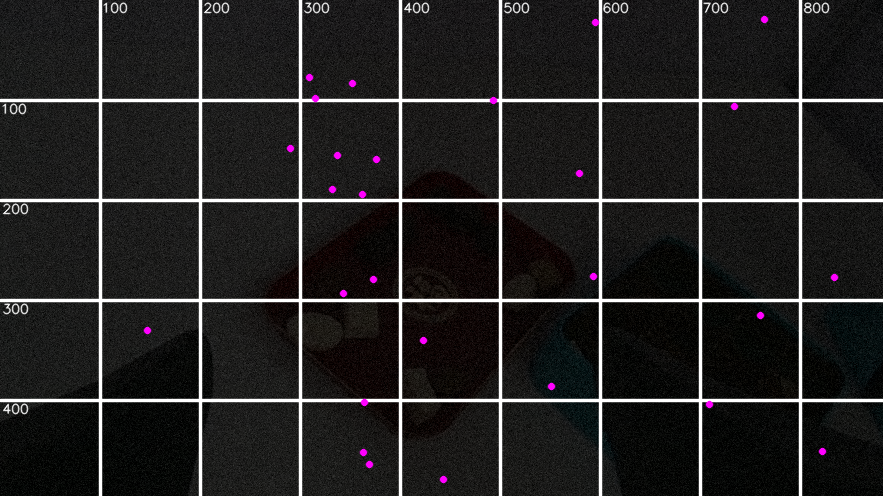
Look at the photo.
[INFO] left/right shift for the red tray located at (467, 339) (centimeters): 4.9 right
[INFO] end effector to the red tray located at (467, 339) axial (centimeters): 20.2
